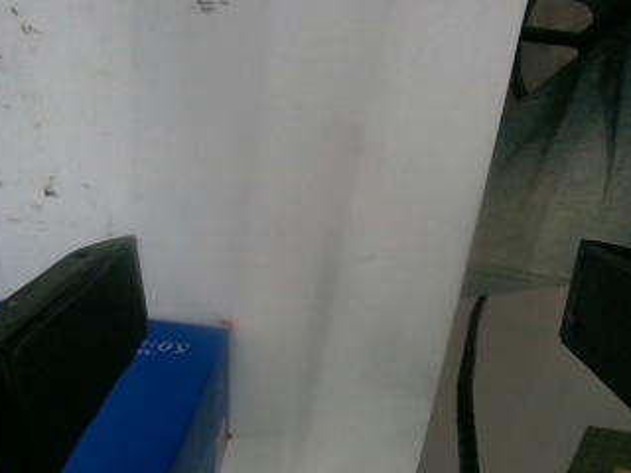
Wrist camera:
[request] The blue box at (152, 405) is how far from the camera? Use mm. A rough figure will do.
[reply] around 213 millimeters
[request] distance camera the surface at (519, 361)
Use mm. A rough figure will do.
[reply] around 1071 millimeters
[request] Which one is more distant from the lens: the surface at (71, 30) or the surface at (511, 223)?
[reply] the surface at (511, 223)
